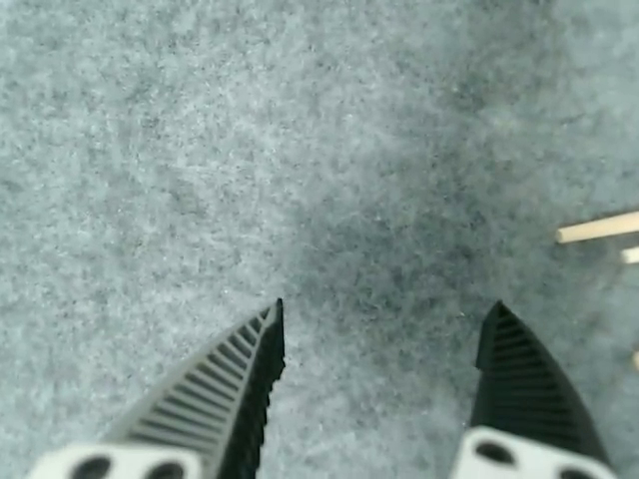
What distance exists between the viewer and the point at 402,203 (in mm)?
138

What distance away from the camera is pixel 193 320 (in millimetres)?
144

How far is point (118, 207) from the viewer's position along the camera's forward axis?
5.73 inches

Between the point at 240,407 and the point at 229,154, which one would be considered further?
the point at 229,154

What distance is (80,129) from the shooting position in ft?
0.48

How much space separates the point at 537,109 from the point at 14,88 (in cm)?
16.6

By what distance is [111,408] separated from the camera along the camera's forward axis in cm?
14.6

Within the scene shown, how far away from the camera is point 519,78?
0.445 feet

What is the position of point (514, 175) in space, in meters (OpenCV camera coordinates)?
(0.059, -0.020, 0.136)

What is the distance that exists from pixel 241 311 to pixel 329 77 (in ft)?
0.26

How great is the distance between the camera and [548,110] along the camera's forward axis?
13.5 centimetres

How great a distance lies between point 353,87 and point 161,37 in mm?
63

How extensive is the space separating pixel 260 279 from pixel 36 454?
3.74 inches

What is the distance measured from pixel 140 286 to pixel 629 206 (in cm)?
15.2

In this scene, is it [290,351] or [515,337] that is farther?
[290,351]

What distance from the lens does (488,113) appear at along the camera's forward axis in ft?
0.45

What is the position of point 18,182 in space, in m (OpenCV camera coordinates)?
(-0.098, -0.019, 0.148)

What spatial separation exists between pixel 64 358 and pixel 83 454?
0.293 feet

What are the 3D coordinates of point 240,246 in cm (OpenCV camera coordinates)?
(-2.4, 0.2, 14.2)

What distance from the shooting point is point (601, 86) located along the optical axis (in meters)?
0.13
